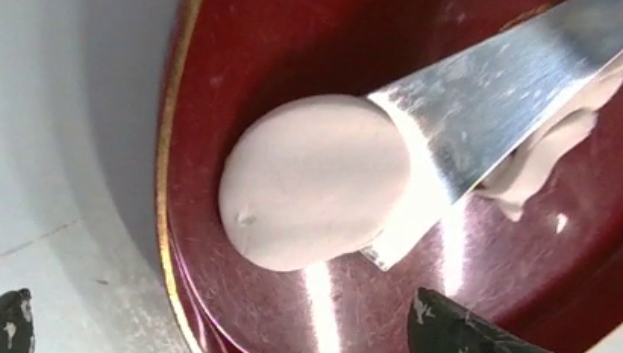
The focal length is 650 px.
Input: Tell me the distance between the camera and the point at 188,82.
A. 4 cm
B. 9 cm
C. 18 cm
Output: C. 18 cm
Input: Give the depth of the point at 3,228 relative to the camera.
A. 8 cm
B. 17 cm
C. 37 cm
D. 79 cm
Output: B. 17 cm
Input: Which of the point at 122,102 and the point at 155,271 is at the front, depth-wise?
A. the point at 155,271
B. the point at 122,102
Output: B. the point at 122,102
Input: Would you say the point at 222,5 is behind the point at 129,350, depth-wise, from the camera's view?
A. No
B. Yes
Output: A. No
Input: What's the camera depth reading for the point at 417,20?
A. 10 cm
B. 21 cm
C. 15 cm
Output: B. 21 cm
